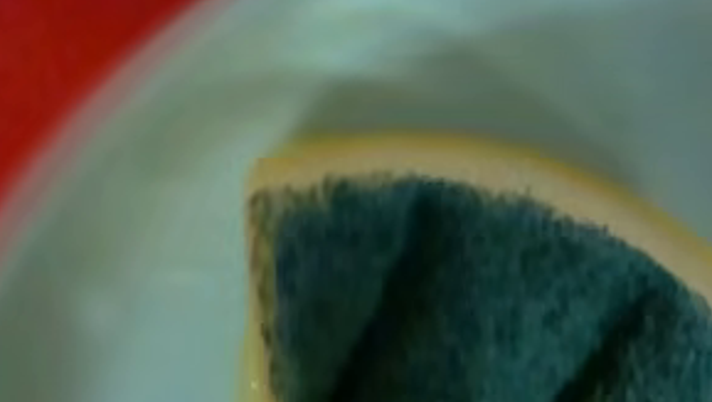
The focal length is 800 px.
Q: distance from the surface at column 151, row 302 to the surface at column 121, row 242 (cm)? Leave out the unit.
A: 0.8
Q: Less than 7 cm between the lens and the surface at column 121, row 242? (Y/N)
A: N.
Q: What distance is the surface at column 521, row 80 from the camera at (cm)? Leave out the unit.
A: 10.2
